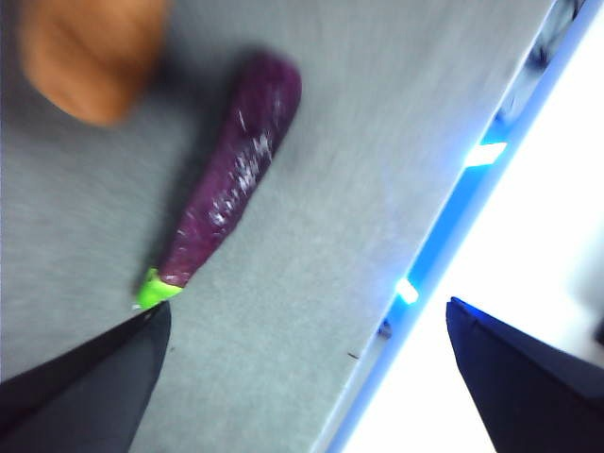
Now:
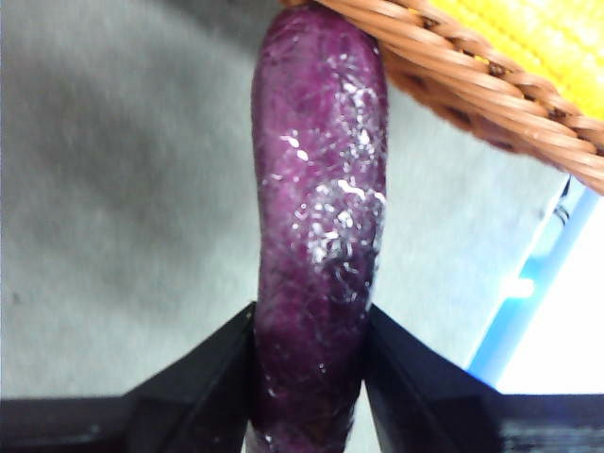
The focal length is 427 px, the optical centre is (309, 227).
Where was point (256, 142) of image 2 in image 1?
moved
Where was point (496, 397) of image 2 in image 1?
on the gripper
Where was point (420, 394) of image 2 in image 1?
on the gripper
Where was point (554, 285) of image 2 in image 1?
[534, 134]
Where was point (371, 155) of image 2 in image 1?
moved
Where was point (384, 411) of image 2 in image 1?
on the gripper
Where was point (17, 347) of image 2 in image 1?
[9, 231]
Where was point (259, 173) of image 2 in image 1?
moved
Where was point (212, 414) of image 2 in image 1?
on the gripper
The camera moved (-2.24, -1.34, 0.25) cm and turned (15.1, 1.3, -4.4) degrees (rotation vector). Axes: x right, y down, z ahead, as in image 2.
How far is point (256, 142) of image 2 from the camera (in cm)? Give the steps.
Match in image 1: it moved, so can't triangulate
Estimated depth ≈ 9.4 cm
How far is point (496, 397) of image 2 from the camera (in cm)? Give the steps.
Match in image 1: it moves with the camera, so can't triangulate
Estimated depth ≈ 5.7 cm
